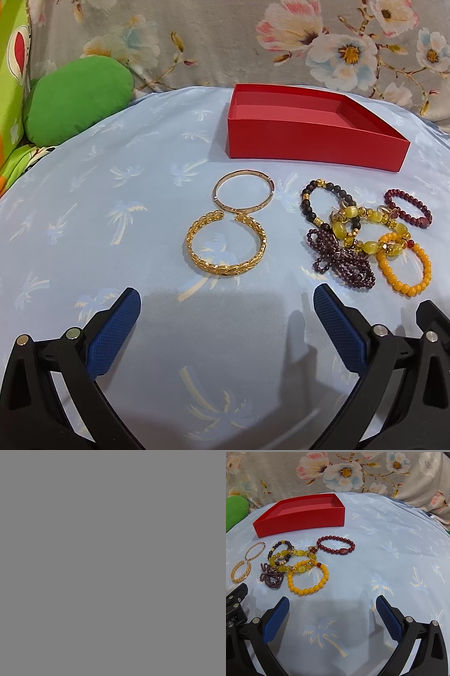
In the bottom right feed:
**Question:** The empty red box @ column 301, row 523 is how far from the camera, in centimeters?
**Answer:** Approx. 22.9 cm

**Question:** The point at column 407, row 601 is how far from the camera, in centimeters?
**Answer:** Approx. 12.4 cm

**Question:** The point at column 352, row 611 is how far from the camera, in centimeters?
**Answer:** Approx. 11.8 cm

